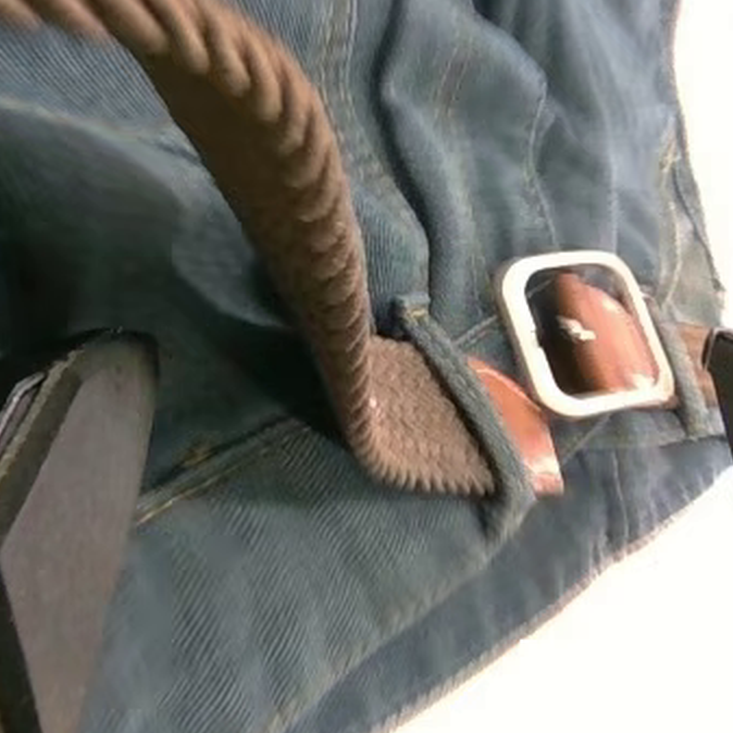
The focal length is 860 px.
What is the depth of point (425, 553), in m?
0.156
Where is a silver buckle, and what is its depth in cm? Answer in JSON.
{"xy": [514, 277], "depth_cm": 20.4}
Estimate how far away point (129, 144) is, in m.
0.116
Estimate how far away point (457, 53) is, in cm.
21.7
